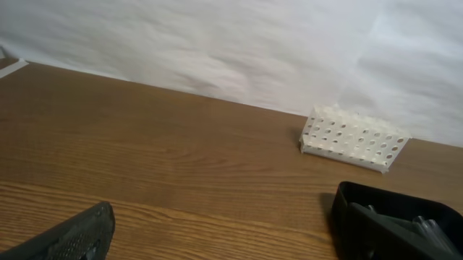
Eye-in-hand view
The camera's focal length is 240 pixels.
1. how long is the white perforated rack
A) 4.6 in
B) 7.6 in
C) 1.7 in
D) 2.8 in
B) 7.6 in
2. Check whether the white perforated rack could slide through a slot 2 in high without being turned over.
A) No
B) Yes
A) No
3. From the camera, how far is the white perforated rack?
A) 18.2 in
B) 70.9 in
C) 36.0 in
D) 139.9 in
A) 18.2 in
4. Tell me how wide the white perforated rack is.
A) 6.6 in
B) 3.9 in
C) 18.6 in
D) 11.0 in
B) 3.9 in
